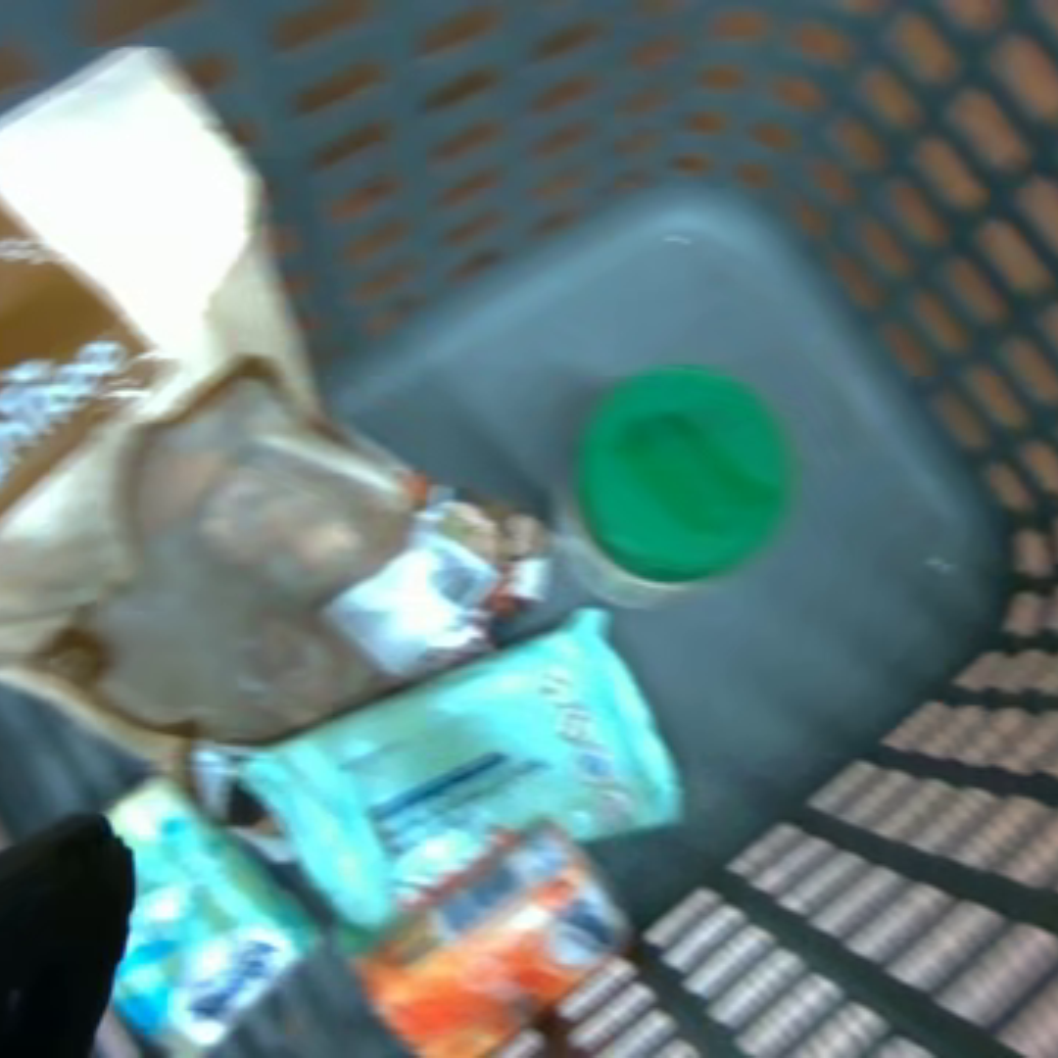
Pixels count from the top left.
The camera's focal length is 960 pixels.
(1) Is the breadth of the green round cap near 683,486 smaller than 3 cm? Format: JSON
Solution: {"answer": false}
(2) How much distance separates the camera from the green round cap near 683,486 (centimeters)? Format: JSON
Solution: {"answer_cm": 29.3}
